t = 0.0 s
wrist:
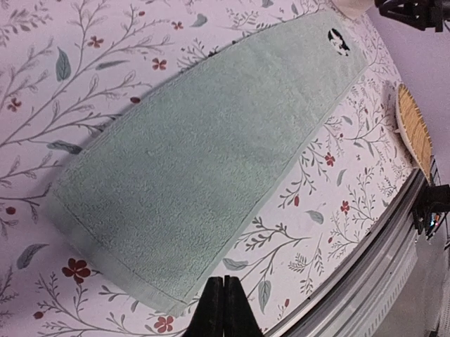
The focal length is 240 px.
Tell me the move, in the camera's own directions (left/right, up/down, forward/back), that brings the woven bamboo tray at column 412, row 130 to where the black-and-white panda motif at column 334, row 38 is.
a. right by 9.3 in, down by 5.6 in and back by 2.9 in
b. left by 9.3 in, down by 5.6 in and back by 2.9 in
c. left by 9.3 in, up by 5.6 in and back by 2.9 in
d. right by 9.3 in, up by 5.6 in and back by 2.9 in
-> c
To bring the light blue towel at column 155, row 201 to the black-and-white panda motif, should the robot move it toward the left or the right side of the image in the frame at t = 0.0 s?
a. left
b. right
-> b
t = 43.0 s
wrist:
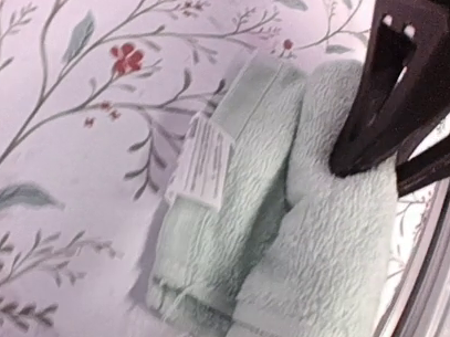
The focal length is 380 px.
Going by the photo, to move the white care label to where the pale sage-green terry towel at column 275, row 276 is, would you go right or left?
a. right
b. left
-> a
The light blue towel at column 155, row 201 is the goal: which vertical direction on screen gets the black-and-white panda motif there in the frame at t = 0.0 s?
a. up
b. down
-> b
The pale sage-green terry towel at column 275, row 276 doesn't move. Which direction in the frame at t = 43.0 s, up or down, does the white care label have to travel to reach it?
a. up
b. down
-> b
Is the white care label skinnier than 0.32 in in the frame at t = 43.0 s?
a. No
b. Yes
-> a
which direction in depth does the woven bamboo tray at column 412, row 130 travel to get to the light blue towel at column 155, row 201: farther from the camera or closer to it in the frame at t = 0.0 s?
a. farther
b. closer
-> b
